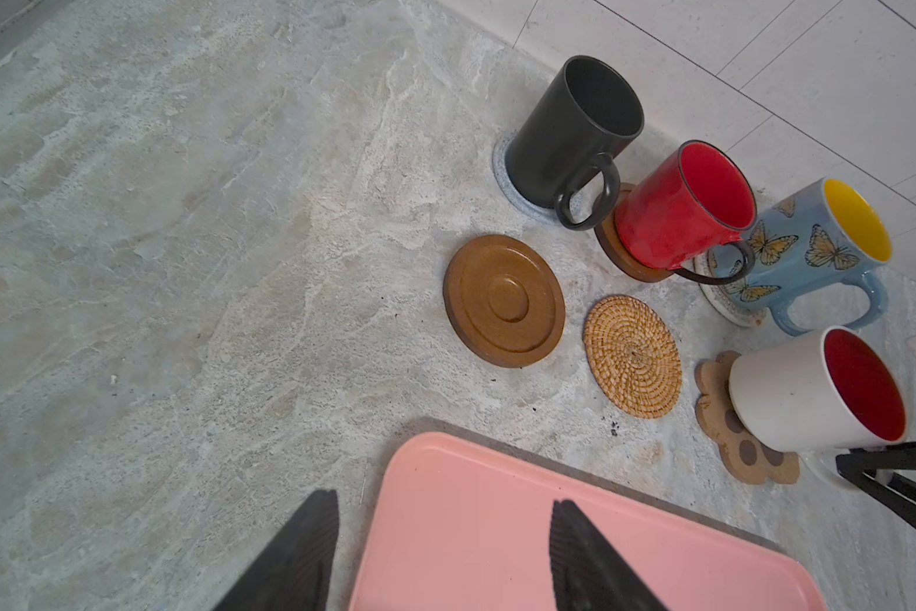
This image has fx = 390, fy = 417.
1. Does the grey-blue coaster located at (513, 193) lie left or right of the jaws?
right
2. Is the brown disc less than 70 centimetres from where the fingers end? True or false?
true
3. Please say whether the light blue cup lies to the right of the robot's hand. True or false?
true
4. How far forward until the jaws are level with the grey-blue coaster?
32.0 centimetres
